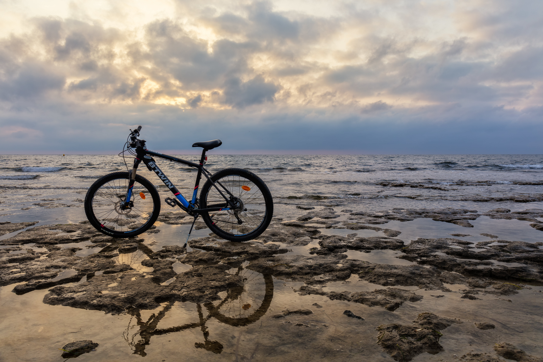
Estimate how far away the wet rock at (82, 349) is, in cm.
160.2
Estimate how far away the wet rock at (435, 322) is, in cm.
188.0
